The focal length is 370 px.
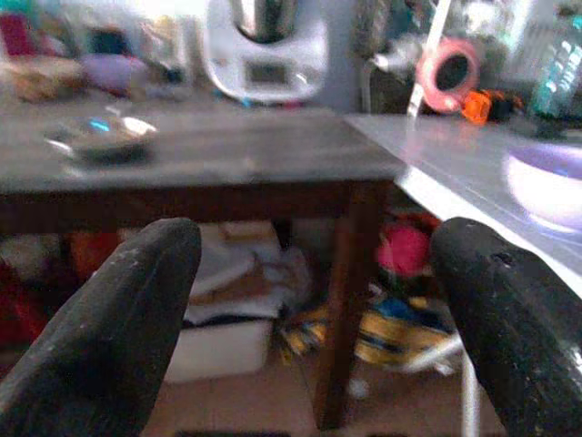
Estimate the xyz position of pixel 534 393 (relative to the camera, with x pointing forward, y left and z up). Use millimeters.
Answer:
(61, -39, -29)

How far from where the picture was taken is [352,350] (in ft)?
2.493

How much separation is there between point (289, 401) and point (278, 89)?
75.9 cm

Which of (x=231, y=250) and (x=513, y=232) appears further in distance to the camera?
(x=231, y=250)

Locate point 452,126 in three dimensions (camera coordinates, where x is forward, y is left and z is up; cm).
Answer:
(80.2, -34.4, 20.1)

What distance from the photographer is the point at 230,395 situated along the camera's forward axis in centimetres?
94.4

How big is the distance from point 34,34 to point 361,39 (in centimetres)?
79.1

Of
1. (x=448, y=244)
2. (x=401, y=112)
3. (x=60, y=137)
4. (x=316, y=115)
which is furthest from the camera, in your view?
(x=401, y=112)

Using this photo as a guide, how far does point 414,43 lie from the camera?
87.3 centimetres

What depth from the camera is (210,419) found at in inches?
34.88

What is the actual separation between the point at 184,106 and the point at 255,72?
17.2 cm

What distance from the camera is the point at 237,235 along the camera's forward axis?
1.067 meters

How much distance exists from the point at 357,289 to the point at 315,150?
0.256 metres

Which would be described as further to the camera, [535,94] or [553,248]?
[535,94]

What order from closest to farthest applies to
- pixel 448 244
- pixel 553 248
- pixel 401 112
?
1. pixel 448 244
2. pixel 553 248
3. pixel 401 112

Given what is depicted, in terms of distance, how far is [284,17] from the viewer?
31.73 inches

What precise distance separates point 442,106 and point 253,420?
0.856 m

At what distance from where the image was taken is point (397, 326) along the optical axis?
0.891 meters

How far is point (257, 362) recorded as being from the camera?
1.000 meters

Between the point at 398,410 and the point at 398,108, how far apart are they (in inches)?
30.72

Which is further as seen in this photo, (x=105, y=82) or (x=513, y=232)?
(x=105, y=82)

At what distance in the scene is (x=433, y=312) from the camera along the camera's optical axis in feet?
2.965

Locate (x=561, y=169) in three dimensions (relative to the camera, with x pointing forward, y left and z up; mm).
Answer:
(436, -317, 58)
